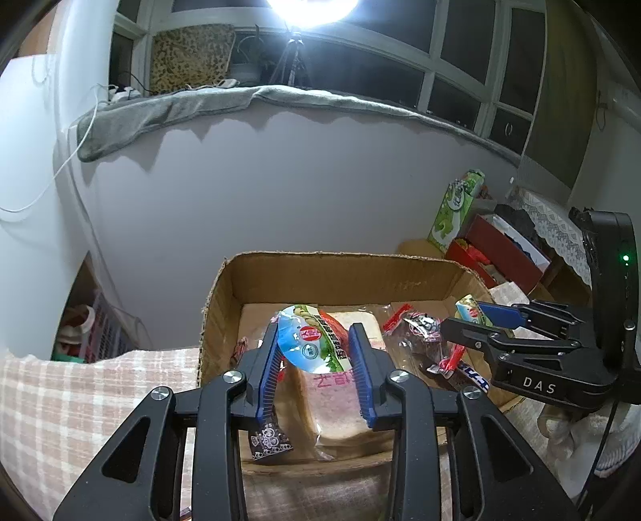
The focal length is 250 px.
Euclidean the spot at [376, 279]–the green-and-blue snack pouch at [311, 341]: 0.153 metres.
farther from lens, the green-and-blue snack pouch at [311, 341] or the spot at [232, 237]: The spot at [232, 237].
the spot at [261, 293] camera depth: 0.234 metres.
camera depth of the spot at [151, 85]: 0.648 metres.
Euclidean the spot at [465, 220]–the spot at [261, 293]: 0.750 metres.
